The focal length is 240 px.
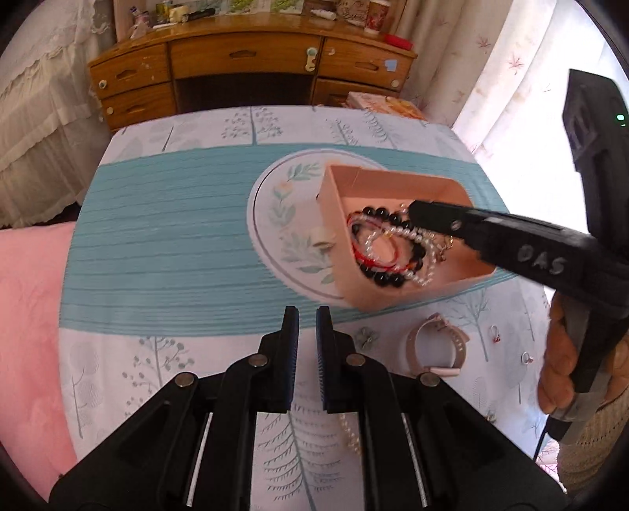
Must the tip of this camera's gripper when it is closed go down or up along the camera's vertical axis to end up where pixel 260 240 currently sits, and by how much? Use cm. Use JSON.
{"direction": "up", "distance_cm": 4.1}

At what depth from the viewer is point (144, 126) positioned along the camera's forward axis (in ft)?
0.944

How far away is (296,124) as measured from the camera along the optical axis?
1.056 feet

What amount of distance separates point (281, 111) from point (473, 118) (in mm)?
553

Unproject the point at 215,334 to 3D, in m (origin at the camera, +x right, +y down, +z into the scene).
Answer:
(-0.075, 0.070, 0.175)

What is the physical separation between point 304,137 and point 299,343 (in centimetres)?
25.8

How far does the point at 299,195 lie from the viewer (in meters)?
0.254

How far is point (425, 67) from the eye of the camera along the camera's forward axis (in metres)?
0.629

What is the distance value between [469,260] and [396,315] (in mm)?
120

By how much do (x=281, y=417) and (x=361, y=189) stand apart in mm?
228

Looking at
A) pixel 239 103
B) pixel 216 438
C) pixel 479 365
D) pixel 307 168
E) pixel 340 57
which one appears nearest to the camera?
pixel 216 438

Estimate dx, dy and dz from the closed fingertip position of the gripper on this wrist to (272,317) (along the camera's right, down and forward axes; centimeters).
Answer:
(-2.9, 2.3, 5.9)

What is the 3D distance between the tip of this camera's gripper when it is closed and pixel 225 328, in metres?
0.088

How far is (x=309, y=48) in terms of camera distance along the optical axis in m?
0.577

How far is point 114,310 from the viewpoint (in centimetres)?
16.4

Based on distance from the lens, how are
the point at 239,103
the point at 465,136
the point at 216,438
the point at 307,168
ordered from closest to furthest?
the point at 216,438, the point at 307,168, the point at 465,136, the point at 239,103

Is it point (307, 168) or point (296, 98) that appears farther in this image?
point (296, 98)

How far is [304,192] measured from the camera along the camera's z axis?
0.257 meters

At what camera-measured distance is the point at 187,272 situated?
0.641 ft

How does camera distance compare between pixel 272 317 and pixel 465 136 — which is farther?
pixel 465 136

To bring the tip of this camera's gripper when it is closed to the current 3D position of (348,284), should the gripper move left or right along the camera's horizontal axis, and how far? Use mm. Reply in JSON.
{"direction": "right", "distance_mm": 31}

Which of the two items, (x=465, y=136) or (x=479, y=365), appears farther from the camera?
(x=465, y=136)

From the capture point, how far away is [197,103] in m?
0.695

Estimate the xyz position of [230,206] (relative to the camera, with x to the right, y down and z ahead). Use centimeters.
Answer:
(-8.0, -4.1, 23.6)

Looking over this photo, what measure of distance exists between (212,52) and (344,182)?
2.343 ft

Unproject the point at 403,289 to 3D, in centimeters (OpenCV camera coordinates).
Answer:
(8.9, 3.9, 21.2)

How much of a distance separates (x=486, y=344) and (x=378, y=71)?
856 millimetres
